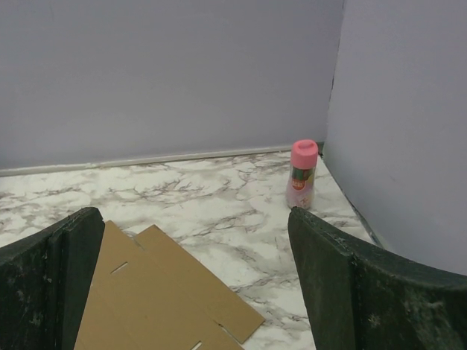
Does aligning the hand with the cardboard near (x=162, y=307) involve moving right? no
How far forward is the cardboard, measured from the fingertips along where the gripper points, in centimetres? Round it. About 6 centimeters.
